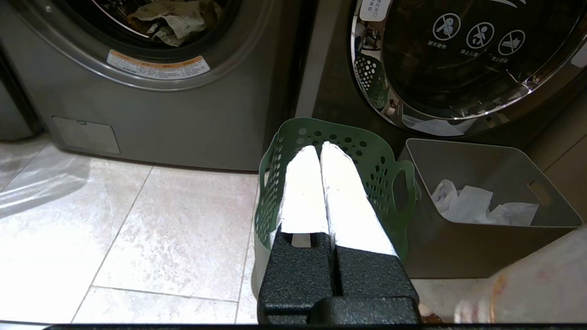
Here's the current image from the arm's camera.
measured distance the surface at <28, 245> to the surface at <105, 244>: 16.5 cm
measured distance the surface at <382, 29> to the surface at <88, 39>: 66.0 cm
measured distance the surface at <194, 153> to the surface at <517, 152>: 91.9 cm
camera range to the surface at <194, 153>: 90.3 cm
